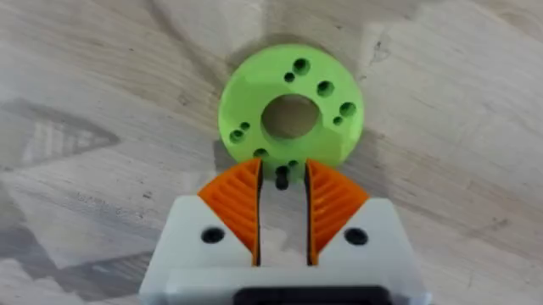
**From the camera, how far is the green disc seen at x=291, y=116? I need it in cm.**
Somewhere near 20.7 centimeters.

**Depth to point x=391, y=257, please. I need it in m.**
Looks like 0.107 meters.

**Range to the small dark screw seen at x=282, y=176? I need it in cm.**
The small dark screw seen at x=282, y=176 sits about 21.2 centimeters away.

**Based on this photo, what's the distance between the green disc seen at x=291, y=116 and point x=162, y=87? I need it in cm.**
I'd say 8.5 centimeters.

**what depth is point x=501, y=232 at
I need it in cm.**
Approximately 25.2 centimeters.

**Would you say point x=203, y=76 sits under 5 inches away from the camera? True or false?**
False.

